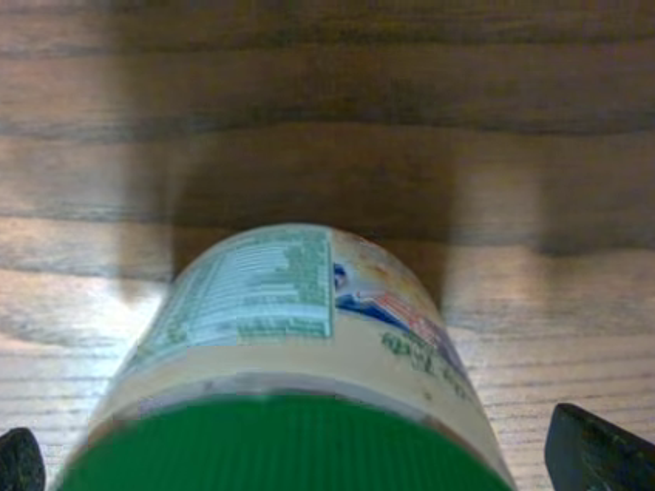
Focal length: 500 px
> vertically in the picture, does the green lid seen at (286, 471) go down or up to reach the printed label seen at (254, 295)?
up
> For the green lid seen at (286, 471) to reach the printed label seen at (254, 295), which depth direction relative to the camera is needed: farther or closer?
farther
